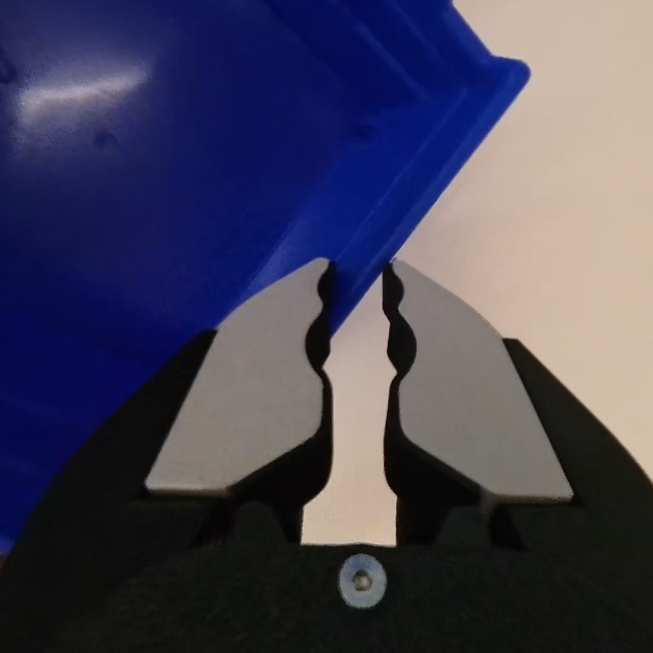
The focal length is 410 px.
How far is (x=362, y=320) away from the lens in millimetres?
246

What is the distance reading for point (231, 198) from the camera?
0.205 metres

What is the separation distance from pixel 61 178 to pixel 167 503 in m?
0.182

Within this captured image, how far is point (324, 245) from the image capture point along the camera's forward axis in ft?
0.542

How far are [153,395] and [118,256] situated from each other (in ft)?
0.499

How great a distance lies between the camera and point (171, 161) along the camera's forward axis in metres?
0.195

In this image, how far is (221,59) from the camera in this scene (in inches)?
7.10

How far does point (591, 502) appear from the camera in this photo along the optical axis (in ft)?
0.197

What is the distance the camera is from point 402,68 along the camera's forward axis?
0.148 m

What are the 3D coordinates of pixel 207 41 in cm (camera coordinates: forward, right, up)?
(17.7, -5.2, 12.7)

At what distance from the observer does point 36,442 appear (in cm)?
17.9

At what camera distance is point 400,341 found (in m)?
0.096

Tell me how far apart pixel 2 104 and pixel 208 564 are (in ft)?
0.689

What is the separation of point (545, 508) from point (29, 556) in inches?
2.77

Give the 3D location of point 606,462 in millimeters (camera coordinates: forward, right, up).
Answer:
(65, 45, -21)

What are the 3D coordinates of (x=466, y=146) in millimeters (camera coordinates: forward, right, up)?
(121, 44, 57)
